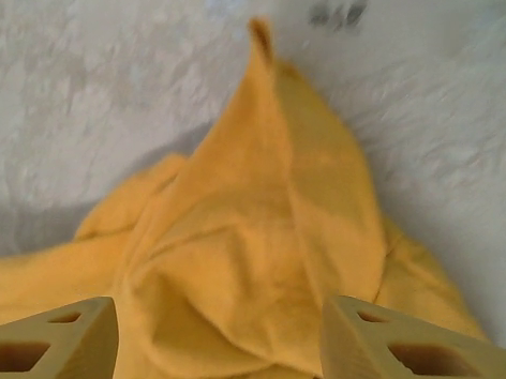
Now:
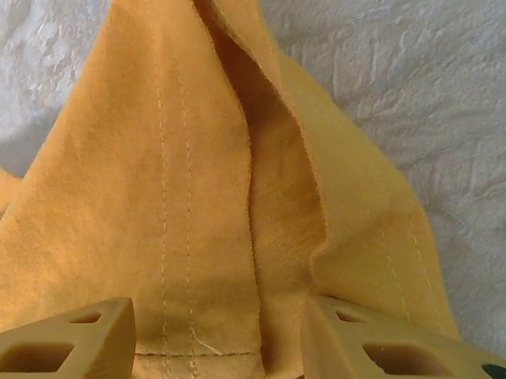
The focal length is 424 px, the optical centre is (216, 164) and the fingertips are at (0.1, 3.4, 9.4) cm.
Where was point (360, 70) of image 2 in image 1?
[365, 101]
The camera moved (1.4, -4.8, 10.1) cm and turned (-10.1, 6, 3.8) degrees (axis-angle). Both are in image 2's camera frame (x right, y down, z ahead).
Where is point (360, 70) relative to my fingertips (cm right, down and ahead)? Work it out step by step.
Same point in image 1: (365, 101)
Lens distortion: small
Without the rotation = (365, 101) rotated by (10.1, -6, -3.8) degrees = (315, 16)
Parallax in y = 16 - 70 = -54 px
Pixels from centre = 16 - 164 = -148 px
Depth = (focal length · move down - pixels from centre · move ahead) / parallax = (424 · (-4.8) - (-148) · 10.1) / (-54) = (-2035.2 - (-1494.8)) / (-54) = -540.4 / (-54) = 10.0 cm
Right of the camera = (x - centre x) · depth / focal length = (360 - 216) · 10.0 / 424 = 3.4 cm
Down from the camera = (y - centre y) · depth / focal length = (70 - 164) · 10.0 / 424 = -2.2 cm
From the fingertips = (right, down, depth) - fingertips = (3.4, -2.2, 10.0) - (0.1, 3.4, 9.4) = (3.3, -5.6, 0.6) cm
Is that point where the fingertips would close? no
